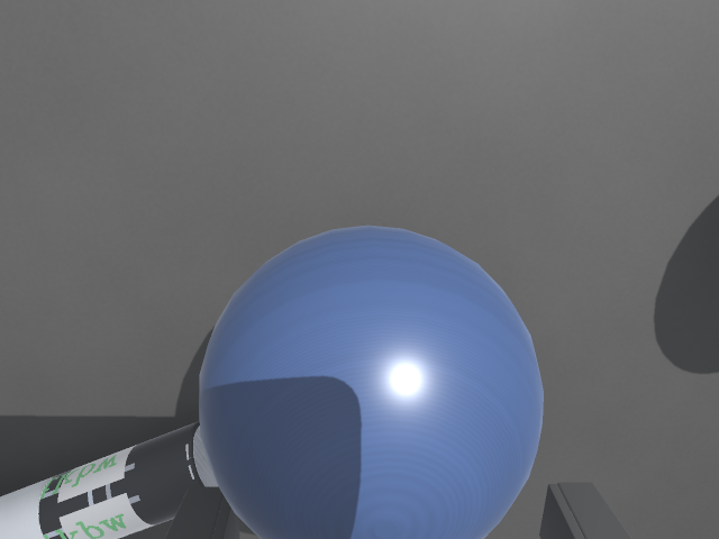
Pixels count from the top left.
**Question:** How far does pixel <710, 233> lie from the point of view of this shot (centimetres)?
**Answer:** 11.5 centimetres.

**Question:** distance from camera to the battery at pixel <111, 492> (centimetres)?
**Answer:** 11.5 centimetres.

**Question:** What distance separates the battery at pixel <111, 492> from the ball at pixel <370, 392> (centimetres)?
**Answer:** 8.1 centimetres.

**Question:** Of the two, the ball at pixel <370, 392> and pixel <607, 229>, which one is farther back?
**Answer:** Pixel <607, 229>.

**Question:** Quick one: depth of pixel <136, 403> (centimetres)?
**Answer:** 12.5 centimetres.

**Question:** If I'm looking through this camera, how far away is pixel <101, 224> (centimetres)?
**Answer:** 10.7 centimetres.

